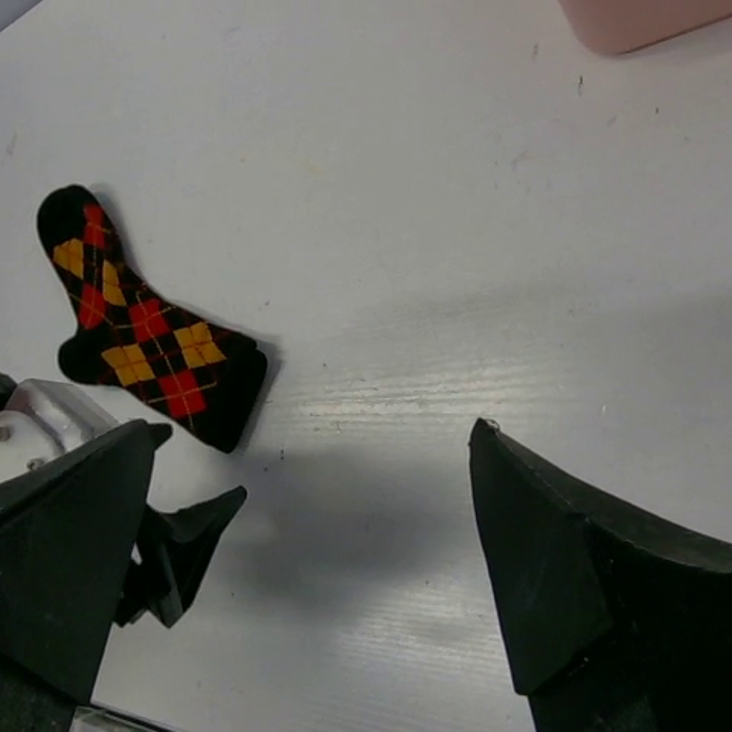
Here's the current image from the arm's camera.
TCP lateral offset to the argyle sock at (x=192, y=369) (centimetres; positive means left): 9.3
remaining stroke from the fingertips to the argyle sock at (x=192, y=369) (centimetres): 18.7
